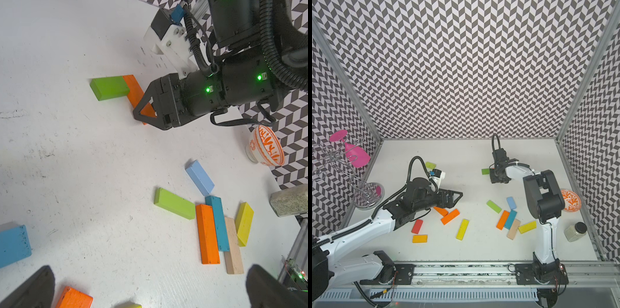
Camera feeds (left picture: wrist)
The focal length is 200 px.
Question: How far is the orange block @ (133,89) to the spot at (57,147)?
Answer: approx. 17.4 centimetres

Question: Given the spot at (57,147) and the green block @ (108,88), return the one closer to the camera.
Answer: the spot at (57,147)

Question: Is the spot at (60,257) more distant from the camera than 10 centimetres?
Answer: yes

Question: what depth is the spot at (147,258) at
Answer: approx. 26.0 centimetres

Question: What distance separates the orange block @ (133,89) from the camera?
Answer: approx. 35.6 centimetres

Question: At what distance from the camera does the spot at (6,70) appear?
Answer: approx. 24.2 centimetres

